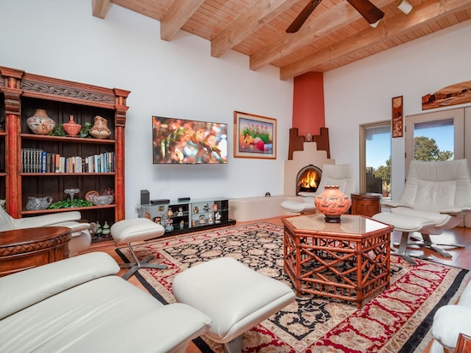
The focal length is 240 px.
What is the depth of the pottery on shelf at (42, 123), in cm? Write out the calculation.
Edges: (32, 115), (50, 133)
Real span ~ 28.6 cm
Span in the image = sqrt((50 - 32)**2 + (133 - 115)**2) = 25 px
Depth = focal length * real span / span in the image = 240 * 28.6 / 25 = 274.6 cm
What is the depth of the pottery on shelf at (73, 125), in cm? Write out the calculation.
Edges: (70, 115), (76, 136)
Real span ~ 26.3 cm
Span in the image = sqrt((76 - 70)**2 + (136 - 115)**2) = 22 px
Depth = focal length * real span / span in the image = 240 * 26.3 / 22 = 286.9 cm
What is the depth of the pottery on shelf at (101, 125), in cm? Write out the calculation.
Edges: (99, 115), (99, 138)
Real span ~ 29.2 cm
Span in the image = 138 - 115 = 23 px
Depth = focal length * real span / span in the image = 240 * 29.2 / 23 = 304.7 cm
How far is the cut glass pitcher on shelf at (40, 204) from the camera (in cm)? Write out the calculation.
Edges: (26, 204), (51, 203)
Real span ~ 28.3 cm
Span in the image = sqrt((51 - 26)**2 + (204 - 203)**2) = 25 px
Depth = focal length * real span / span in the image = 240 * 28.3 / 25 = 271.7 cm
